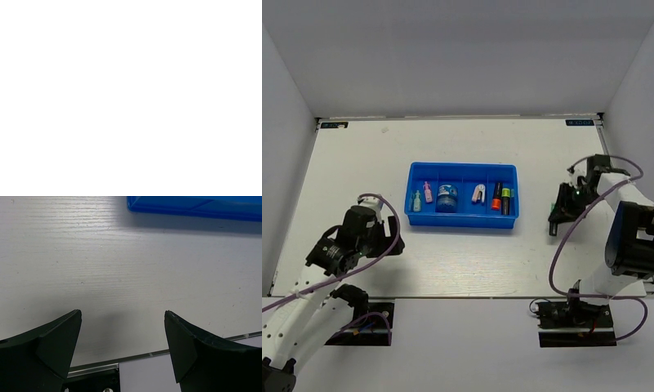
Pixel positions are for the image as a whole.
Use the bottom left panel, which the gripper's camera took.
### Side offset from my fingertips to the tray @ x=192, y=204? (in centimetres) Reply in plain English.
The sideways correction needed to align the end effector with the tray @ x=192, y=204 is 8.2 cm to the right.

### By how much should the gripper move forward to bring its tips level with the tray @ x=192, y=204? (in centimetres) Reply in plain English.
The approach depth from the fingertips to the tray @ x=192, y=204 is about 12.5 cm.

